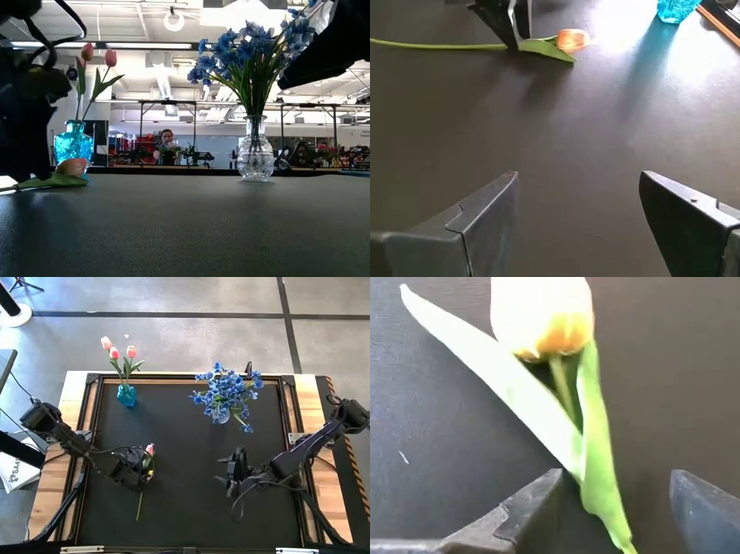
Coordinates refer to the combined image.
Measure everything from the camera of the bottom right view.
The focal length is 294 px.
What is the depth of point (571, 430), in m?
0.105
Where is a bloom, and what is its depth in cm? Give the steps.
Position in the image: (542, 310)
Edge pixels: (490, 314), (593, 314)
Apparent size = 593 − 490 = 103 px
Real size ≈ 3.6 cm
Distance from the camera = focal length × real size ÷ apparent size = 294 × 3.6 ÷ 103 = 10.3 cm
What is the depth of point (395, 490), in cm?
10.8
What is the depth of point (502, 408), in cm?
11.8
